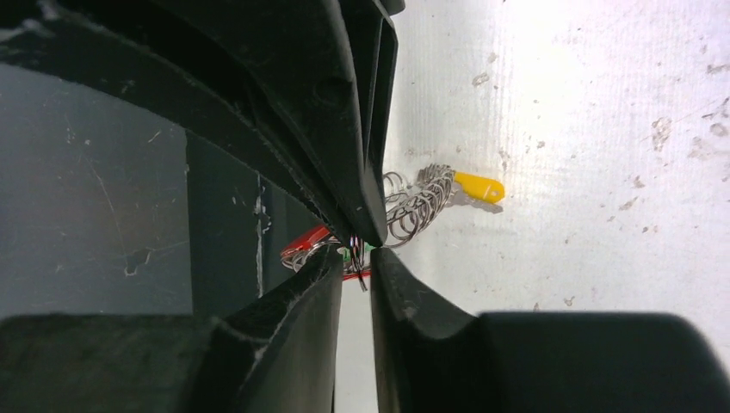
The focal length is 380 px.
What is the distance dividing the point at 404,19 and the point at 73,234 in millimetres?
372

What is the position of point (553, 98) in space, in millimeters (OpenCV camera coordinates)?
(133, -75, 258)

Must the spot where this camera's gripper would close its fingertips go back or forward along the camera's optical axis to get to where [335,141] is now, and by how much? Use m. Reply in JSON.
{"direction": "back", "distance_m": 0.055}

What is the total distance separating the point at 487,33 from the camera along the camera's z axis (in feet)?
0.86

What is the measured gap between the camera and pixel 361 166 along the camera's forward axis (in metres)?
0.10

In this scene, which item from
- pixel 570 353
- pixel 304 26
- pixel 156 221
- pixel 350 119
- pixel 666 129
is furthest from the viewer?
pixel 156 221

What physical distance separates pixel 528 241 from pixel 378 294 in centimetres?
21.2

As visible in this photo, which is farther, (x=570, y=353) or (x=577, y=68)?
(x=577, y=68)

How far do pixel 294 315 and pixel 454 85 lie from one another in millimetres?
239

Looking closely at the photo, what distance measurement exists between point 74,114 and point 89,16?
38.5cm

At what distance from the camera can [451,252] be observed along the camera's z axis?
287 mm

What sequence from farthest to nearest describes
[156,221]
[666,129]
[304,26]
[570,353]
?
1. [156,221]
2. [666,129]
3. [304,26]
4. [570,353]

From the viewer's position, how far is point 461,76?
0.886 feet

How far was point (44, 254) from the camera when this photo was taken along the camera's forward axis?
0.38 m

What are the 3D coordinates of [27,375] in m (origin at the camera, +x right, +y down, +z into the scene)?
(-0.028, 0.014, 0.031)

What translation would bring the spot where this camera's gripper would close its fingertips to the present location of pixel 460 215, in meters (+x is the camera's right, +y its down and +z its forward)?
(0.077, -0.011, 0.132)

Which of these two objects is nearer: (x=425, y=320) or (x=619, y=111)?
(x=425, y=320)

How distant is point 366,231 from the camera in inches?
5.21

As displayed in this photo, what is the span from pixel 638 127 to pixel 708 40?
2.52 inches

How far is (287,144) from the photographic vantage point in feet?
0.33

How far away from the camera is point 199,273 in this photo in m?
0.34

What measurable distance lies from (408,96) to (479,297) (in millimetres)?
161

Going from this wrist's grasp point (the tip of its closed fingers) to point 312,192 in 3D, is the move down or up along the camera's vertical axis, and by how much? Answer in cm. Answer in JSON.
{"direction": "up", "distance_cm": 2.2}

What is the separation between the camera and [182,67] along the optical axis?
0.225 ft

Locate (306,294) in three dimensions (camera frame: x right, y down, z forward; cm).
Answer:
(-1.3, 2.2, 9.1)

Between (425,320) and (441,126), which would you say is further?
(441,126)

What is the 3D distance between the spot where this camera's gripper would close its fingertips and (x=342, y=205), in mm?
33
